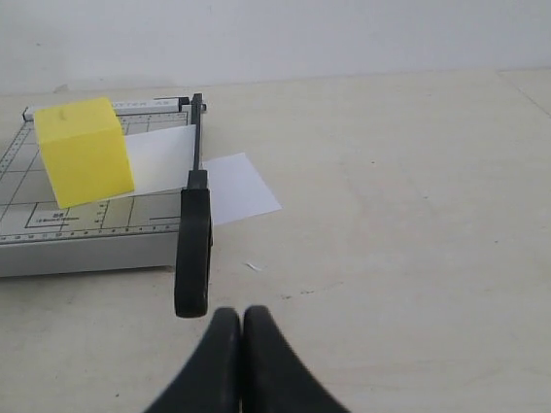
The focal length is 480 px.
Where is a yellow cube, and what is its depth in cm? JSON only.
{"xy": [82, 143], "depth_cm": 35.8}
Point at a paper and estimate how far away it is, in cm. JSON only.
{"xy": [241, 194], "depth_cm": 45.4}
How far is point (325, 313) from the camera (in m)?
0.334
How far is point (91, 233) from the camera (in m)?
0.358
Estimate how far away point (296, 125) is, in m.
0.562
